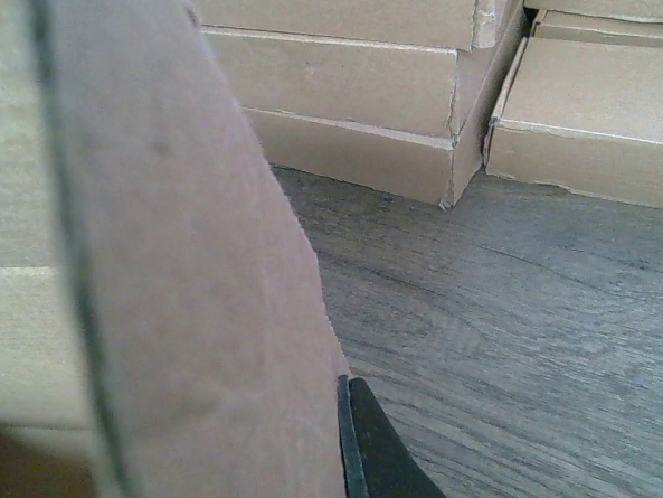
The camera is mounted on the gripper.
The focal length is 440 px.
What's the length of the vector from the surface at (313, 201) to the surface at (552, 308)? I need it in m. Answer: 0.185
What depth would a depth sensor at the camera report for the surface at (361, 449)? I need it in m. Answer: 0.067
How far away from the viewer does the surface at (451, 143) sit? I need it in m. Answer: 0.273
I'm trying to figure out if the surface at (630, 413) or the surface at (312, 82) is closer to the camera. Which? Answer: surface at (630, 413)
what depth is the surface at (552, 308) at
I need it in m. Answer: 0.269
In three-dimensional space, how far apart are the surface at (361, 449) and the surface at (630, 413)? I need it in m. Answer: 0.232
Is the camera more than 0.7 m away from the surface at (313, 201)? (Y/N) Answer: N
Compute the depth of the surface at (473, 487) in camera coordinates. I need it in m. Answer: 0.226
